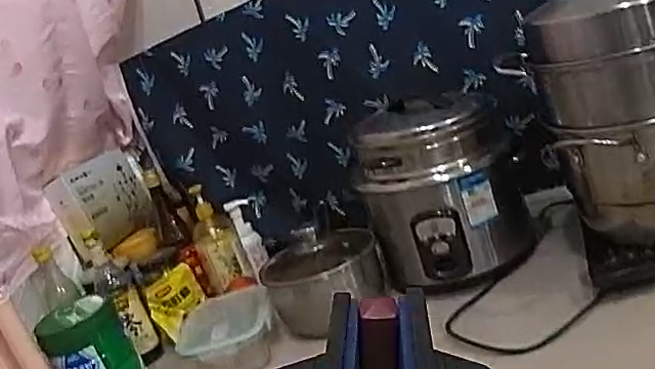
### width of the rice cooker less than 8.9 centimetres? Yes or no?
no

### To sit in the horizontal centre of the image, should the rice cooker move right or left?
left

